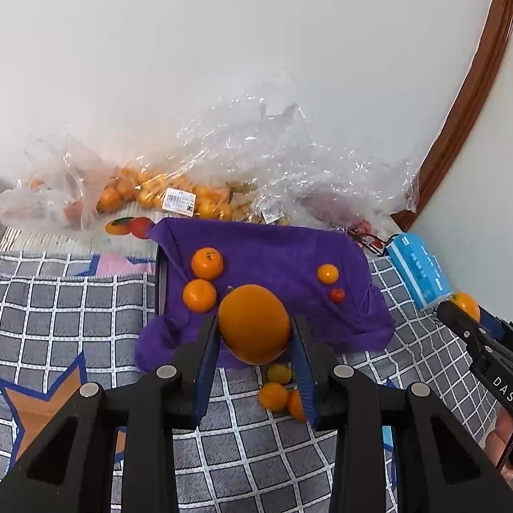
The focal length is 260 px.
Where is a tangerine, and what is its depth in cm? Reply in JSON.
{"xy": [254, 324], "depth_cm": 10.2}
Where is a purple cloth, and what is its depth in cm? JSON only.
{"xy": [280, 258], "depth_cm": 41.1}
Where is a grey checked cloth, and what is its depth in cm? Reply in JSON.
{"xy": [249, 458], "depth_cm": 20.9}
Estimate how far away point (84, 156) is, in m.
0.283
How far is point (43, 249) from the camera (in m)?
0.293
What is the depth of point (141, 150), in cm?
40.2
